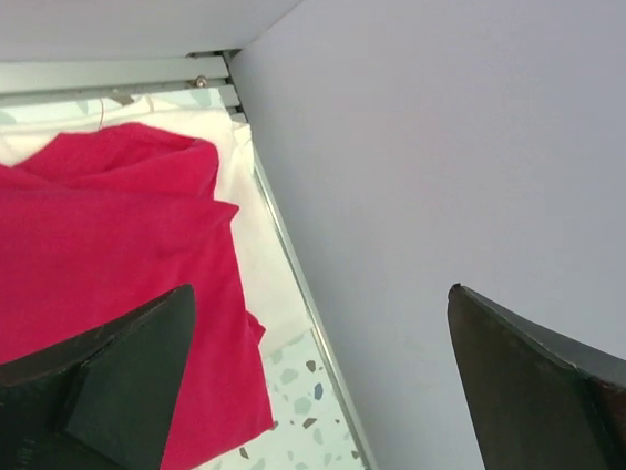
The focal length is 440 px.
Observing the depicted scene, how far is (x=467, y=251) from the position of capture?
1.196ft

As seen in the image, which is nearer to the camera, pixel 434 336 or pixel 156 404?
pixel 156 404

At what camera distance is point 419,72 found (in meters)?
0.345

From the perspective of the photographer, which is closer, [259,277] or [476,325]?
[476,325]

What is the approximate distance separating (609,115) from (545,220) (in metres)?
0.081

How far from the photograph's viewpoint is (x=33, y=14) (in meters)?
0.265

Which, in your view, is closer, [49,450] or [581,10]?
[49,450]

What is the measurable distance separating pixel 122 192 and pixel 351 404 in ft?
1.054

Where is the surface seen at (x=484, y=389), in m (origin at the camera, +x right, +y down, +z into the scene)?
(0.045, 0.040, 0.112)

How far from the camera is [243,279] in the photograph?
358 mm

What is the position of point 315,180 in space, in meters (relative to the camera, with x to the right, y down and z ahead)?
(0.002, -0.056, 0.446)

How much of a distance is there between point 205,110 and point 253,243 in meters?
0.118

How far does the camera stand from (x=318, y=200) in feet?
1.478

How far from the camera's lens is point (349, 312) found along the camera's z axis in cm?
47.0

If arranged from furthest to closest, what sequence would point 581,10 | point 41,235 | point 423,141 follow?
point 423,141 → point 581,10 → point 41,235

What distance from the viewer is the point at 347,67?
38.5 cm

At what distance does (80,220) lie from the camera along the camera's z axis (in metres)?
0.256

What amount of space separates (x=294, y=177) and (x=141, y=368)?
1.214 feet

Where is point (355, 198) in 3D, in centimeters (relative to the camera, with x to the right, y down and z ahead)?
(4.1, -3.5, 42.2)

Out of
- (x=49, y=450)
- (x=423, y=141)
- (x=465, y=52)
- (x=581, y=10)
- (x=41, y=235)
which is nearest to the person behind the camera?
(x=49, y=450)

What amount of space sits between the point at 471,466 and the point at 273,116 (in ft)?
1.344

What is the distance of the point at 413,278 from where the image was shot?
0.407 meters
